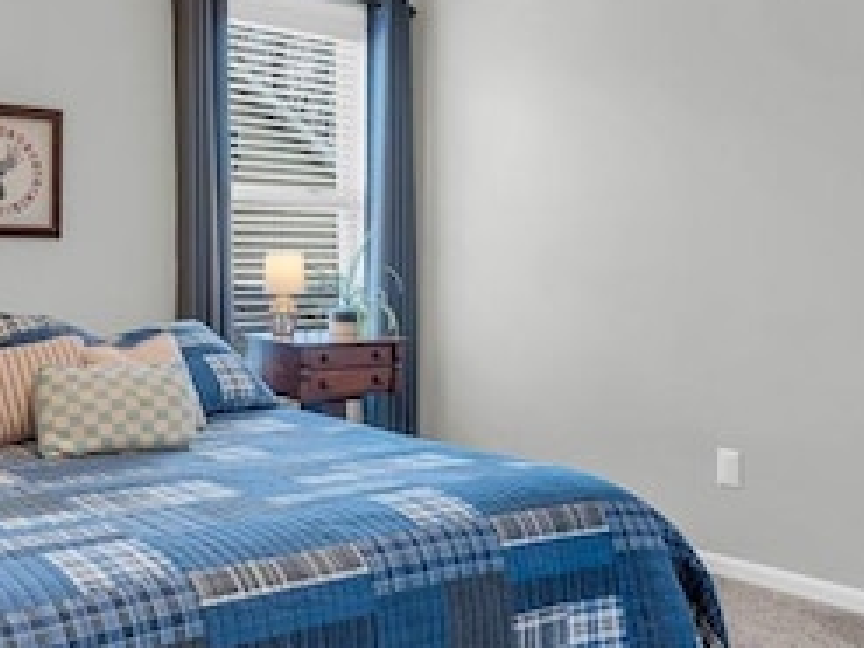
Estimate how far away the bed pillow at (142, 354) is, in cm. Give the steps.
Edge pixels: (84, 348), (205, 421)
Physical size ≈ 41.1 cm
Size in pixels = √((205 - 84)² + (421 - 348)²) = 141 px
Focal length ≈ 1000 px
Distance = focal length × physical size / size in pixels = 1000 × 41.1 / 141 = 291.5 cm
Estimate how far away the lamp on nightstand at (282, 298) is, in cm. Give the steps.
Edge pixels: (284, 250), (284, 336)
Physical size ≈ 35.5 cm
Size in pixels = 336 - 250 = 86 px
Distance = focal length × physical size / size in pixels = 1000 × 35.5 / 86 = 412.8 cm
